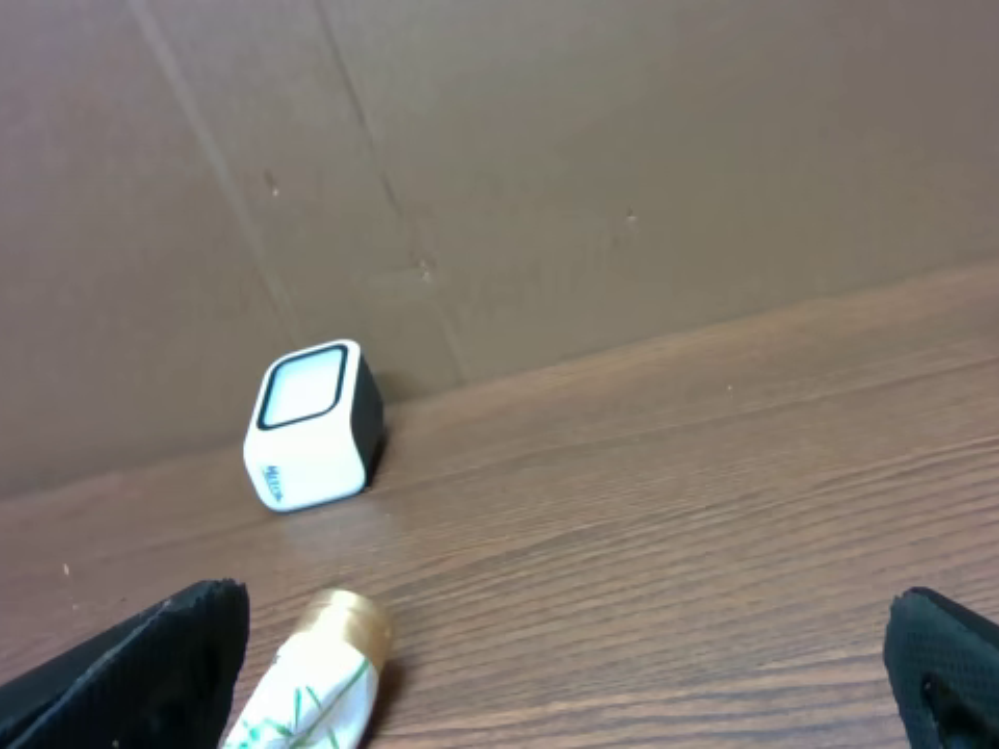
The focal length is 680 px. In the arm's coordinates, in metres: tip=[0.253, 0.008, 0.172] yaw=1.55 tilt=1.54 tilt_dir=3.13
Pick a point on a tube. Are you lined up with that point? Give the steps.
Tube: pixel (311, 704)
Where the gripper would land if lowered straight down: below the picture
Gap right in the picture ≈ -0.155 m
Gap up in the picture ≈ 0.123 m
Picture right, in the arm's axes = (cos(yaw), sin(yaw)) = (cos(1.55), sin(1.55)) = (0.021, 1.000)
Picture up, in the arm's axes = (-sin(yaw), cos(yaw)) = (-1.000, 0.021)
Move = gap right × picture right + gap up × picture up = -0.155 × (0.021, 1.000) + 0.123 × (-1.000, 0.021) = (-0.126, -0.152) m
Target = tip + move = (0.253, 0.008) + (-0.126, -0.152) = (0.127, -0.144) m
Distance to move = √((-0.126)² + (-0.152)²) = 0.197 m
Lined up (within 0.02 m)? 0.197 ≥ 0.02, so no
